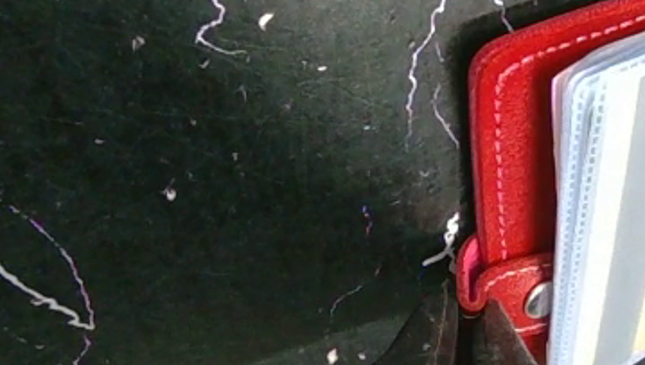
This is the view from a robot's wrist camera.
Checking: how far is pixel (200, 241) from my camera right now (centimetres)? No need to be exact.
12 centimeters
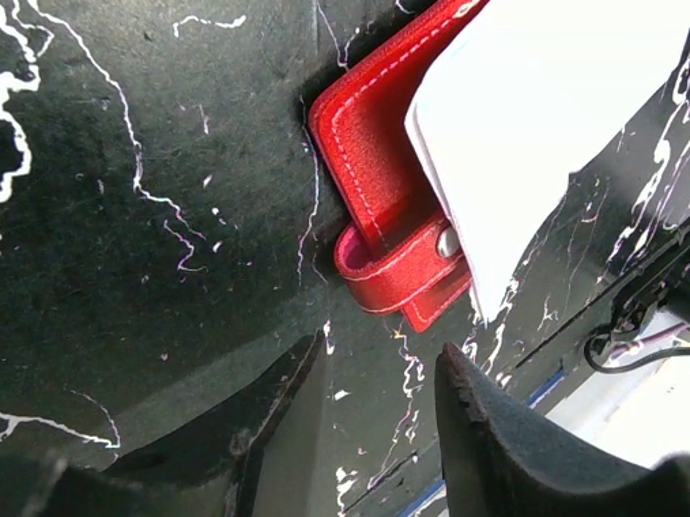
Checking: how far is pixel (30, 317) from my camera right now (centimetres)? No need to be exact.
11 centimeters
